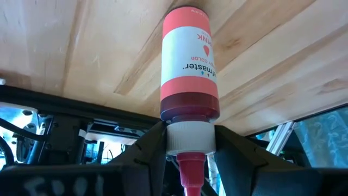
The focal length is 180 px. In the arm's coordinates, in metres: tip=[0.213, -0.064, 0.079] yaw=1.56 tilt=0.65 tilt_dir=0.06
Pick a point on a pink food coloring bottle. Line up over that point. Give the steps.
Pink food coloring bottle: pixel (190, 64)
Spot straight below the gripper: (181, 40)
Error right in the picture ≈ 0.000 m
Error up in the picture ≈ 0.027 m, ignoring height (the point only appears below the landing spot because of the viewpoint)
Picture right, in the arm's axes = (cos(yaw), sin(yaw)) = (cos(1.56), sin(1.56)) = (0.011, 1.000)
Picture up, in the arm's axes = (-sin(yaw), cos(yaw)) = (-1.000, 0.011)
Move = error right · picture right + error up · picture up = 0.000 · (0.011, 1.000) + 0.027 · (-1.000, 0.011) = (-0.027, 0.000) m
Goal = tip + move = (0.213, -0.064) + (-0.027, 0.000) = (0.186, -0.064) m
Length of the move = √((-0.027)² + 0.000²) = 0.027 m
Already lined up (within 0.02 m)? 0.027 ≥ 0.02, so no
